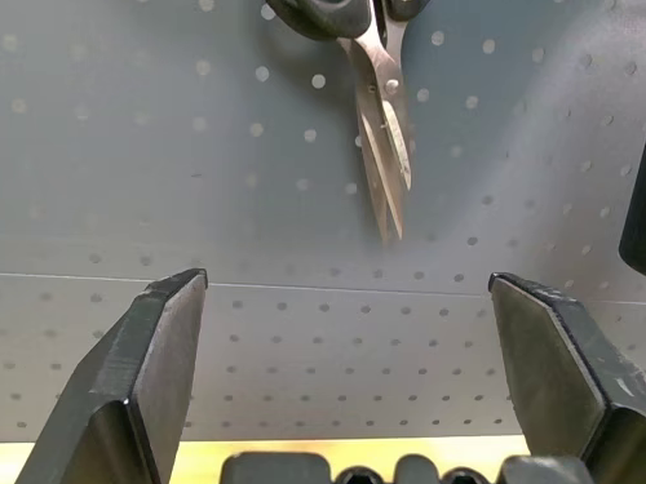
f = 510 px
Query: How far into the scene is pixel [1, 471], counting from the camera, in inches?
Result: 10.9 inches.
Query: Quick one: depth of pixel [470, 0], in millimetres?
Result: 214 millimetres.
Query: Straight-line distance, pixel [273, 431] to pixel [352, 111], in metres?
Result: 0.210 metres.
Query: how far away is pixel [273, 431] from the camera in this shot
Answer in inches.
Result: 12.8 inches.
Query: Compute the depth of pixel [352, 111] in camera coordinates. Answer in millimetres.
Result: 229 millimetres.
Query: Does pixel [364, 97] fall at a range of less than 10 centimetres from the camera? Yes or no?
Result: No.
